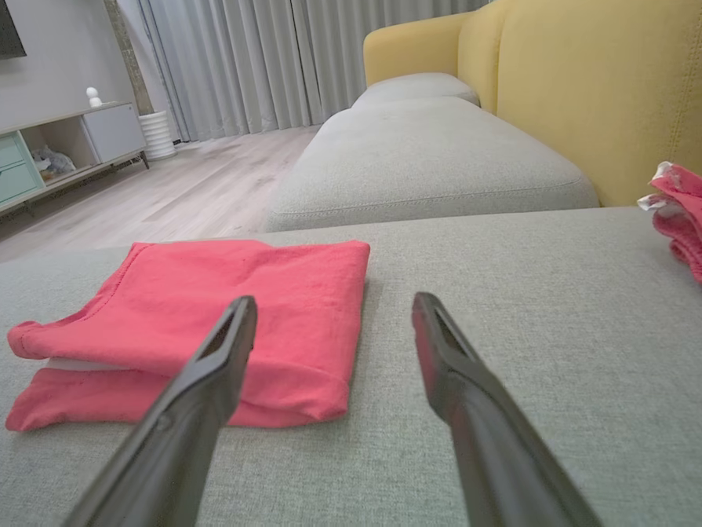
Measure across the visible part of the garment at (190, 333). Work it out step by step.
Physical size: about 21.5 cm
Edges: (7, 336), (358, 332)
Apparent size = sqrt((358 - 7)^2 + (336 - 332)^2) = 351 px
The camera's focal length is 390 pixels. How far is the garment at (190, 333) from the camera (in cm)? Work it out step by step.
Distance = focal length * physical size / apparent size = 390 * 21.5 / 351 = 23.9 cm
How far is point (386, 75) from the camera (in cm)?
257.1
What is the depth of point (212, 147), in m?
3.384
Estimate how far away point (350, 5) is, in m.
3.053
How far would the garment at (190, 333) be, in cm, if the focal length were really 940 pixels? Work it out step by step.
Distance = focal length * physical size / apparent size = 940 * 21.5 / 351 = 57.6 cm
